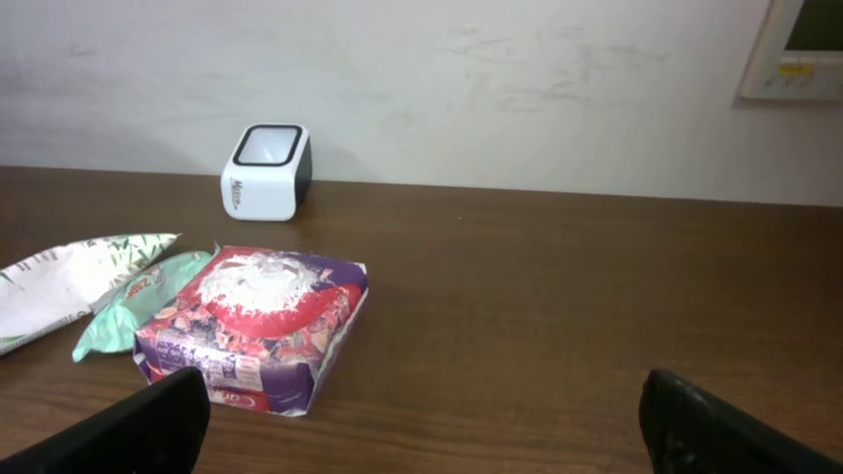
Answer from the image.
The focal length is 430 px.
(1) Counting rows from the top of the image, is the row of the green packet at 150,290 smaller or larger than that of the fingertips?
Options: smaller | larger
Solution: smaller
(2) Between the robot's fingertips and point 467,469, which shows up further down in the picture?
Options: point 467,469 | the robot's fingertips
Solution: point 467,469
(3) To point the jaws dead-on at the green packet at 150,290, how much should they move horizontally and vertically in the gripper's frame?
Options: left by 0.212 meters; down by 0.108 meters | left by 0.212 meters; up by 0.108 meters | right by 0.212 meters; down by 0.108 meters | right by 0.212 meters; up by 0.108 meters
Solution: left by 0.212 meters; down by 0.108 meters
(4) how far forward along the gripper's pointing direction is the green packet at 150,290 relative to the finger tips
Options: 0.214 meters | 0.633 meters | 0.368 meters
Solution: 0.214 meters
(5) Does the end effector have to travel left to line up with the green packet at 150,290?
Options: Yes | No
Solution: Yes
